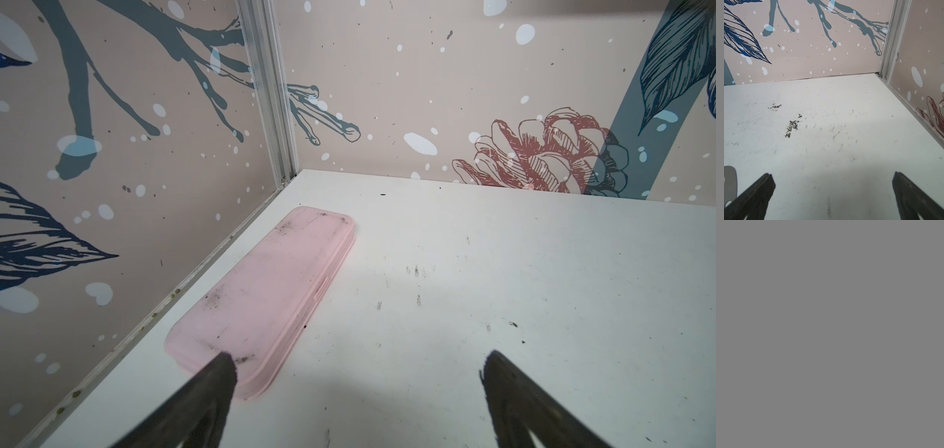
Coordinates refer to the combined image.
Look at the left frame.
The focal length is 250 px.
Range to the pink oblong case at column 263, row 294? [meters] Format: JSON
Answer: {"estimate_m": 0.225}
Is it a move to the right to line the TCP up with the pink oblong case at column 263, row 294? Format: JSON
Answer: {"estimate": false}
